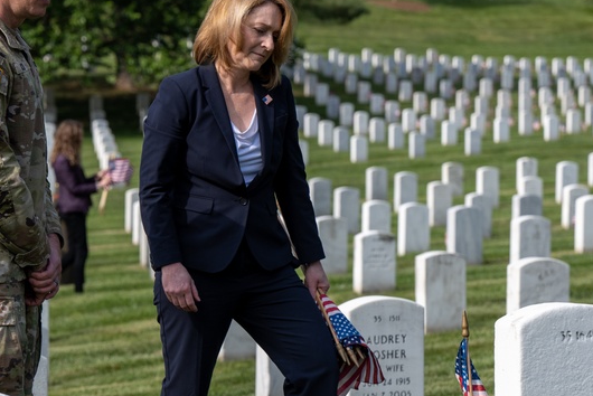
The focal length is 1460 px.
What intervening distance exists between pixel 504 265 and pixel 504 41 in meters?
39.9

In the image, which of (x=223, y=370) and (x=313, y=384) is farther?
(x=223, y=370)

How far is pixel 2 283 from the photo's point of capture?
4821 millimetres

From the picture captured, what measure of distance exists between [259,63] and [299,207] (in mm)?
656

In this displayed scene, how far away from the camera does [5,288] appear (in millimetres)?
4828

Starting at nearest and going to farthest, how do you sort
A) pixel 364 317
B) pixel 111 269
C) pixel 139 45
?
pixel 364 317 < pixel 111 269 < pixel 139 45

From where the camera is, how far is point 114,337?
14.0m

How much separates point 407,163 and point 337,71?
1584cm

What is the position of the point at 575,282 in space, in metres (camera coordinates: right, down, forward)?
(2.91, 0.88, 15.24)

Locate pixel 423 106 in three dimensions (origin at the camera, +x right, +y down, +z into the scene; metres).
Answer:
(3.38, -2.42, 38.97)

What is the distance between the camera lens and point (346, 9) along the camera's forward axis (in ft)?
149

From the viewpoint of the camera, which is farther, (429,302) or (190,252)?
(429,302)

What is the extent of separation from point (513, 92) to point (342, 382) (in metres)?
39.2

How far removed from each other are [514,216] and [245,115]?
45.0 feet

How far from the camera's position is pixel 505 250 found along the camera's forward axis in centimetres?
1842

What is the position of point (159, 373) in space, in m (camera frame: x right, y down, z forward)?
(-1.13, 1.44, 12.03)

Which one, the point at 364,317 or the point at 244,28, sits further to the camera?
the point at 364,317

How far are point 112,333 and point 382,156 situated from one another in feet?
58.9

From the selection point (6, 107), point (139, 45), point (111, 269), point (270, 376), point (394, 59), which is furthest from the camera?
point (394, 59)

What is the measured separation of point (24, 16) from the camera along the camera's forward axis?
5013 mm

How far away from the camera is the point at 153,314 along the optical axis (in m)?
15.1

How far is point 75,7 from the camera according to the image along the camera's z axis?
35.9 meters

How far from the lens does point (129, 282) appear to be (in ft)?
56.6
